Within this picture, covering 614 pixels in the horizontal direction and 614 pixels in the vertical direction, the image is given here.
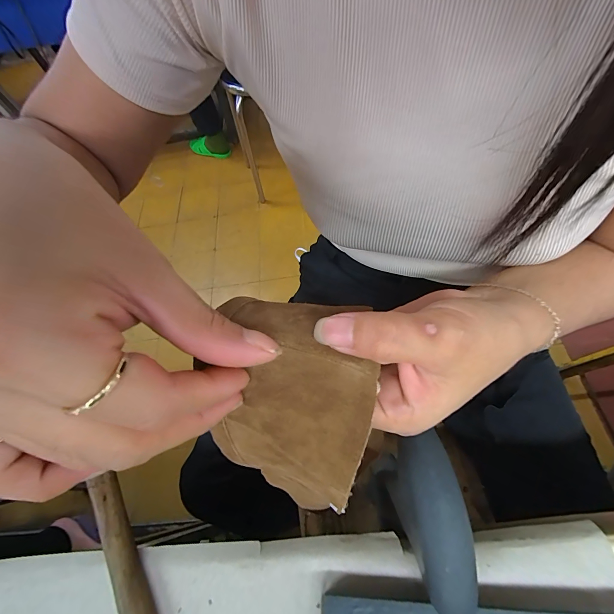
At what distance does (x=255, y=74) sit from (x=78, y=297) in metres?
0.19

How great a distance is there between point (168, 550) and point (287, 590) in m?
0.11

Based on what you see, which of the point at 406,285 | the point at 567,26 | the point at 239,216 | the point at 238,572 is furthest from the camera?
the point at 239,216

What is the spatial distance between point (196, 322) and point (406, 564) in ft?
0.89

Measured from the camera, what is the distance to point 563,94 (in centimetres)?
14.5

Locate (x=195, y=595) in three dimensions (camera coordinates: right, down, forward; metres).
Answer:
(-0.092, 0.238, 0.261)

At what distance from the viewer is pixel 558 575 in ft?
0.79

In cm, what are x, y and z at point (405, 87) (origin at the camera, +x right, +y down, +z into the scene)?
(5.4, -12.1, 17.4)

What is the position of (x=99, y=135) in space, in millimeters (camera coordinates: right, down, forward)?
(-154, -128, 235)

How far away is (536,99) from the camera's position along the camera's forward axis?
0.15 metres

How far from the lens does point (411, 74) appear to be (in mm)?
169

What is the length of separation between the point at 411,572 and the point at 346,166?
1.020 feet

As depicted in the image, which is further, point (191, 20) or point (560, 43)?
point (191, 20)

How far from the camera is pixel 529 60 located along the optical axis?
14.5 centimetres

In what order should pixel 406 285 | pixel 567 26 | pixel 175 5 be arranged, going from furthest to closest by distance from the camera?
pixel 406 285 → pixel 175 5 → pixel 567 26

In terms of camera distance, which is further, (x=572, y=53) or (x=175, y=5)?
(x=175, y=5)

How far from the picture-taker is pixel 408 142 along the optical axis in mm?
191

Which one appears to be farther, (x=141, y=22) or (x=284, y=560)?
(x=284, y=560)

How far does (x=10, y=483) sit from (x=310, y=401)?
105mm

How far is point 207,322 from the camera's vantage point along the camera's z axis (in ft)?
0.37

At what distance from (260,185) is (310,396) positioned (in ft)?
4.72

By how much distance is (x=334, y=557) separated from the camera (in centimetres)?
26.2

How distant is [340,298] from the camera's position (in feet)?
1.32
